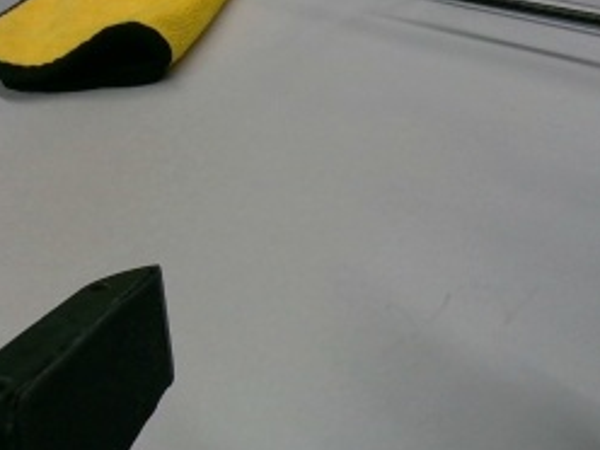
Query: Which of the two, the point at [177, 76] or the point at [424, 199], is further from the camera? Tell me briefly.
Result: The point at [177, 76], it's more distant.
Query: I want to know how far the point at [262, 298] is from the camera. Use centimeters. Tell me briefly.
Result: About 17.4 cm.
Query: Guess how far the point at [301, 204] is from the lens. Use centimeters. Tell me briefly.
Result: Roughly 19.8 cm.
